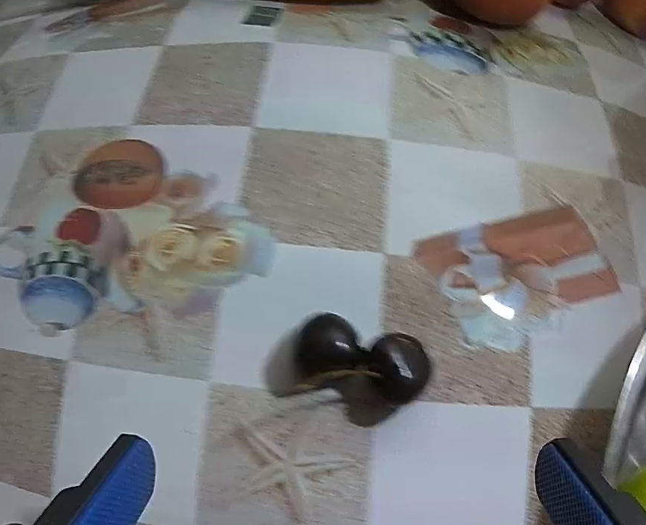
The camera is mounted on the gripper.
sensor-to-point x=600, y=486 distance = 3 in
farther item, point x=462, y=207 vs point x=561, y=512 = point x=462, y=207
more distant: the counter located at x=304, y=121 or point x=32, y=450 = the counter located at x=304, y=121
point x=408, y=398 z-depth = 6 in
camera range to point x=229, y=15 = 10 in
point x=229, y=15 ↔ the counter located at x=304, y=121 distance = 4 in
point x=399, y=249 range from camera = 8 in
